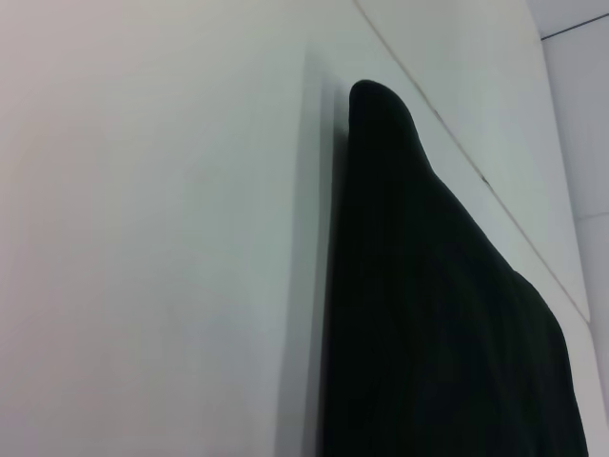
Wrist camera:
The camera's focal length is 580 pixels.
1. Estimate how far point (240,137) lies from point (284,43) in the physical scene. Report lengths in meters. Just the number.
0.068
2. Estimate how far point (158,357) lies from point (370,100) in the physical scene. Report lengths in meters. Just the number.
0.171
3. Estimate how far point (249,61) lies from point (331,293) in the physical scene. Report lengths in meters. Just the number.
0.099
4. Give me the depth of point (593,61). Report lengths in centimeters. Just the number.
96.2
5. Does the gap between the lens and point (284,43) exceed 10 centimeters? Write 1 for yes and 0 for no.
1
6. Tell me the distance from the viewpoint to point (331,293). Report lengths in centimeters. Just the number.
24.1
